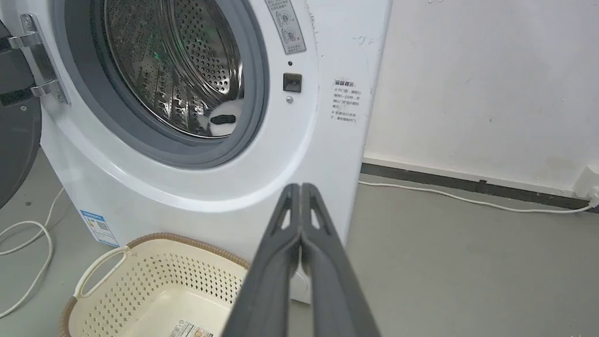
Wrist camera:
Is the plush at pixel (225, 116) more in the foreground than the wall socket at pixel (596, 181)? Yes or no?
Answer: Yes
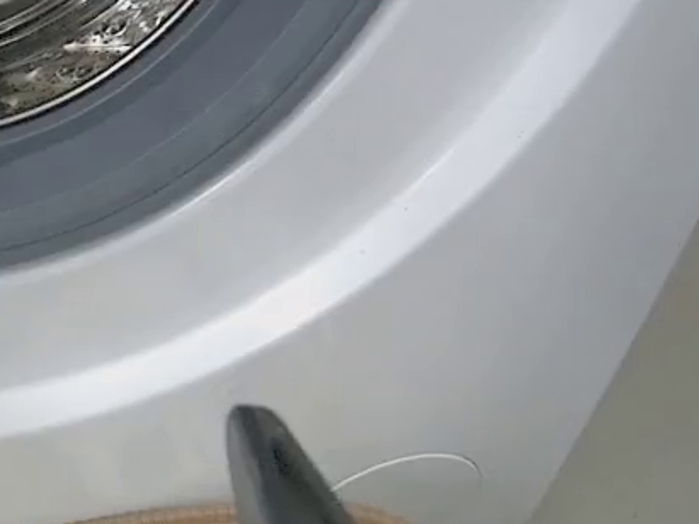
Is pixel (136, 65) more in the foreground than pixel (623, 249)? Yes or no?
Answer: Yes
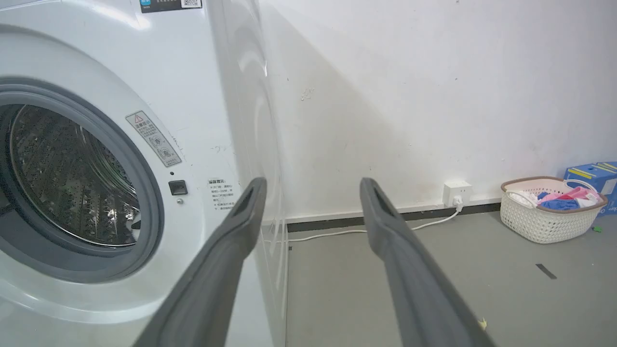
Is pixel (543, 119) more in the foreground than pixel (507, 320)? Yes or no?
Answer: No
